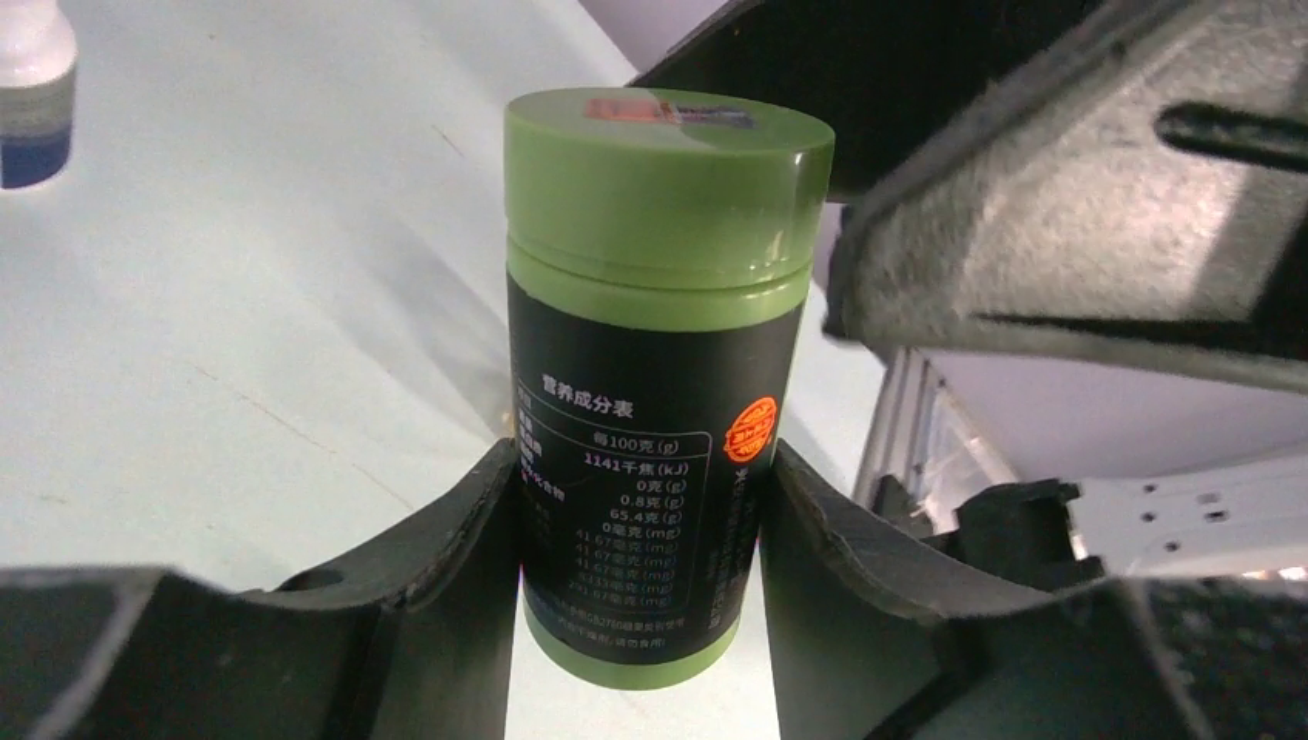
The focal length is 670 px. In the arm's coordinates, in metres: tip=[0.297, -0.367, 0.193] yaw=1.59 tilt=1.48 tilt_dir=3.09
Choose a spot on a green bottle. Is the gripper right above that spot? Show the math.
Green bottle: pixel (665, 184)
Spot straight below the gripper: (370, 613)
Offset right in the picture ≈ -0.049 m, ignoring height (the point only appears right of the landing spot because of the viewpoint)
Offset up in the picture ≈ -0.004 m
Picture right, in the arm's axes = (cos(yaw), sin(yaw)) = (cos(1.59), sin(1.59)) = (-0.019, 1.000)
Picture up, in the arm's axes = (-sin(yaw), cos(yaw)) = (-1.000, -0.019)
Move = offset right × picture right + offset up × picture up = -0.049 × (-0.019, 1.000) + (-0.004) × (-1.000, -0.019) = (0.005, -0.049) m
Goal = tip + move = (0.297, -0.367) + (0.005, -0.049) = (0.302, -0.416) m
Length of the move = √(0.005² + (-0.049)²) = 0.049 m
Lined up (within 0.02 m)? 0.049 ≥ 0.02, so no
